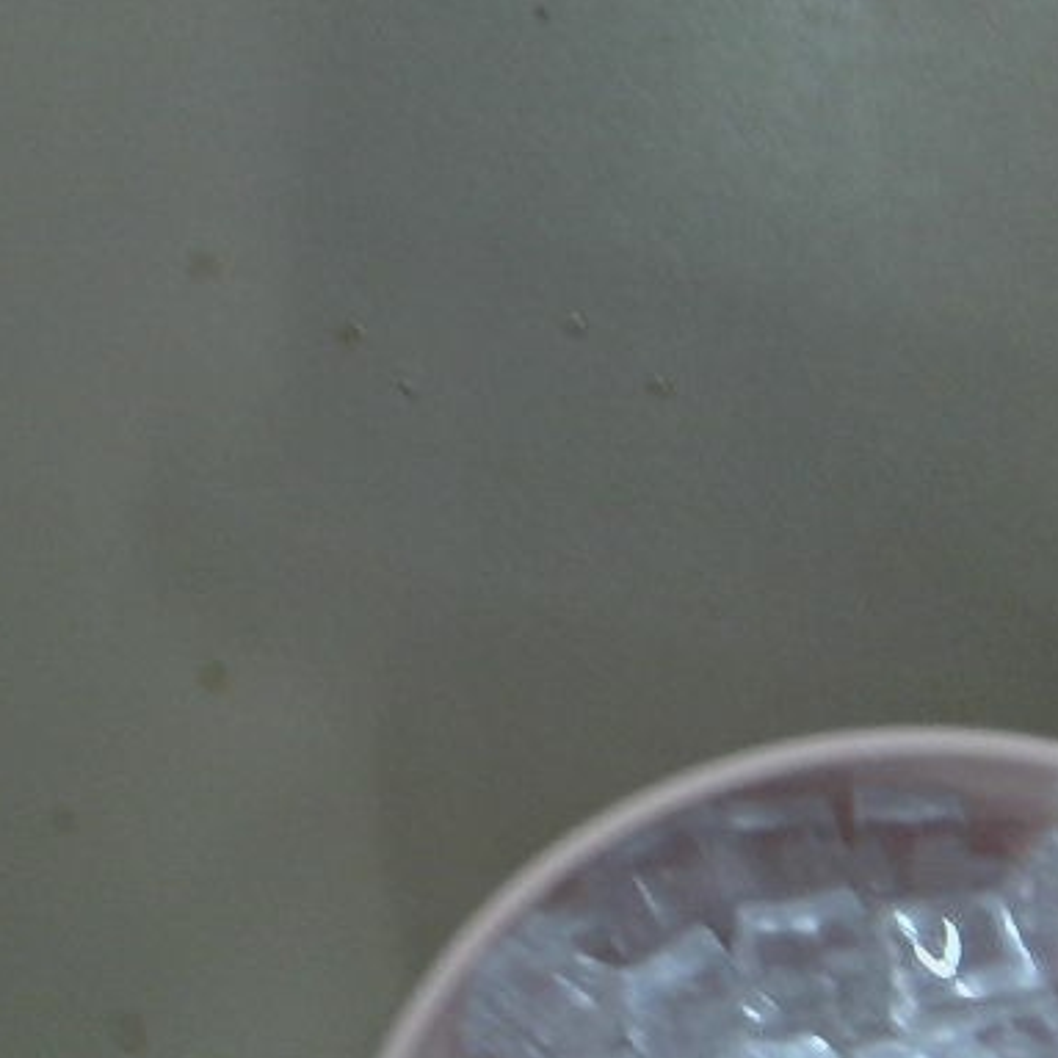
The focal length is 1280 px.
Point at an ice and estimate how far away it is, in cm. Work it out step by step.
Location: (805, 948)
Edge pixels: (800, 898), (822, 1034)
Size in the image = sqrt((822 - 800)**2 + (1034 - 898)**2) = 138 px
Real size ~ 2.6 cm
Distance = focal length * real size / size in the image = 1280 * 2.6 / 138 = 24.1 cm
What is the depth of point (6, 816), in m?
0.325
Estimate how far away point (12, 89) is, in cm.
32.9
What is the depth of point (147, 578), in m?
0.322
